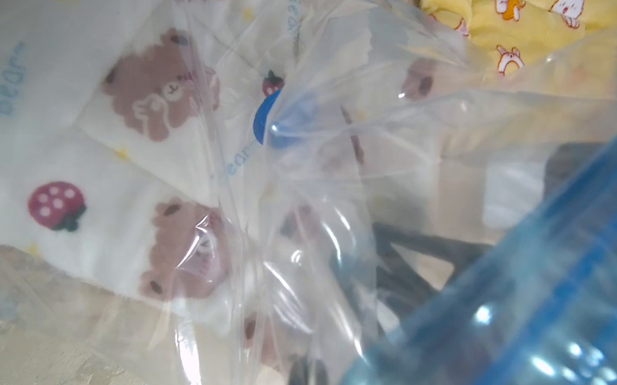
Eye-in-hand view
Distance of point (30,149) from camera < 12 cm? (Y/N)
N.

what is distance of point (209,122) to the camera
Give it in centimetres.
26.5 cm.

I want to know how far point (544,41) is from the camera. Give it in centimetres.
43.7 cm.

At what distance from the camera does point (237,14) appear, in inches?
11.1 in.

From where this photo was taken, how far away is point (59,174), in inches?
9.0 in.

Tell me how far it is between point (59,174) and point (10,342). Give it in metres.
0.117 m.

